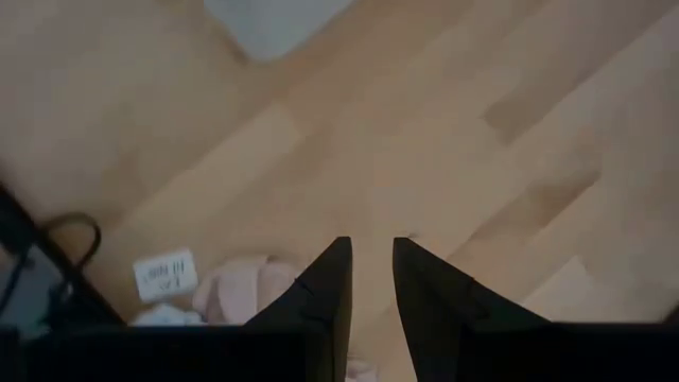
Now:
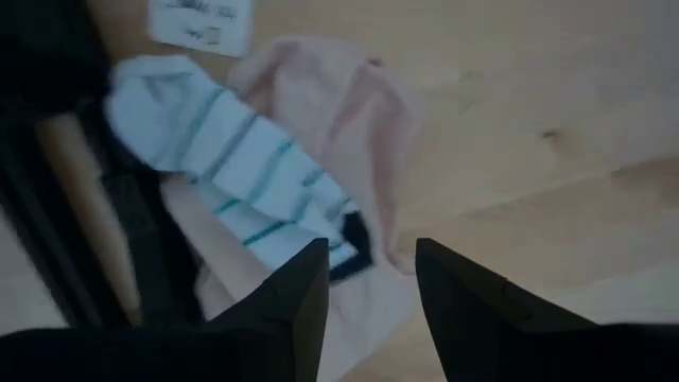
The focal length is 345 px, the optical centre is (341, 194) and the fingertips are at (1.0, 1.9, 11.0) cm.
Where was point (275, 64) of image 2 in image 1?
[216, 282]
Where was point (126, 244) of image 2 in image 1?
out of view
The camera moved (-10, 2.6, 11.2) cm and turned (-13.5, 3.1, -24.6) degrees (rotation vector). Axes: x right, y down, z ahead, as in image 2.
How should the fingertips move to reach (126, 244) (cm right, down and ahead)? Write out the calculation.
Same point in image 1: out of view, so can't triangulate
Depth by eye ≈ 18.5 cm
Right of the camera ≈ -11.7 cm
Down from the camera ≈ 2.7 cm
Offset = (right, down, depth) − fingertips = (-11.7, 2.7, 18.5) − (1.0, 1.9, 11.0) = (-12.7, 0.8, 7.5) cm
Is that point where the fingertips would close? no
